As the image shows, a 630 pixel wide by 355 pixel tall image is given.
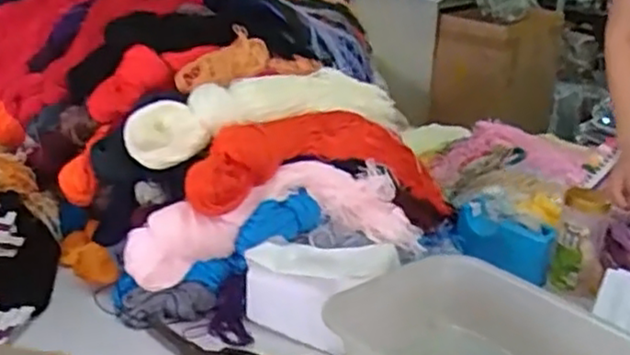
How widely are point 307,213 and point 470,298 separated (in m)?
0.269

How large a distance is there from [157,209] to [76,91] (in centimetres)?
25.5

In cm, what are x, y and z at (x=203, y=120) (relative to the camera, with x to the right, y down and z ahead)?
(-13.7, -7.1, 86.8)

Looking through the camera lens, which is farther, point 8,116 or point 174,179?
point 8,116

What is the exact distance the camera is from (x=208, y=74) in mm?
922

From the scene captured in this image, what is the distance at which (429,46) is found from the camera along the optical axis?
2878mm

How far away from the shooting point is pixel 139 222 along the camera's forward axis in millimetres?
875

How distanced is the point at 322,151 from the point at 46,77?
442 millimetres

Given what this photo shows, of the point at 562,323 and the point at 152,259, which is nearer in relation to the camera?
the point at 562,323

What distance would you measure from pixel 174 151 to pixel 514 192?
53.4 cm

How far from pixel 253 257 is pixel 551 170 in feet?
1.861

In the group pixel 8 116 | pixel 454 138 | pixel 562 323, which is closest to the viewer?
pixel 562 323

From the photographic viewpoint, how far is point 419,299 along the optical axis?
65.9 cm

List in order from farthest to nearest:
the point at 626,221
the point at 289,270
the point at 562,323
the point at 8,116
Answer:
the point at 8,116 → the point at 626,221 → the point at 289,270 → the point at 562,323

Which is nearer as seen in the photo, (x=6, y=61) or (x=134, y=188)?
(x=134, y=188)

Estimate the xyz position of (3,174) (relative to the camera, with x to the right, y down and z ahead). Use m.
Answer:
(-0.433, -0.005, 0.992)

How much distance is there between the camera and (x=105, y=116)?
36.71 inches

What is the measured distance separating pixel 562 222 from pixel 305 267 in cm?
35.4

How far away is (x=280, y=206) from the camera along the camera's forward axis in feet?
2.761

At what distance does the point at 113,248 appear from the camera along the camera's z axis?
2.896 feet

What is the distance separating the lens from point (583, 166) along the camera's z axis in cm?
110.9

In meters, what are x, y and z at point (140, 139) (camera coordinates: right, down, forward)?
(-0.202, -0.044, 0.824)

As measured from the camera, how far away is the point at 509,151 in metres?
1.238
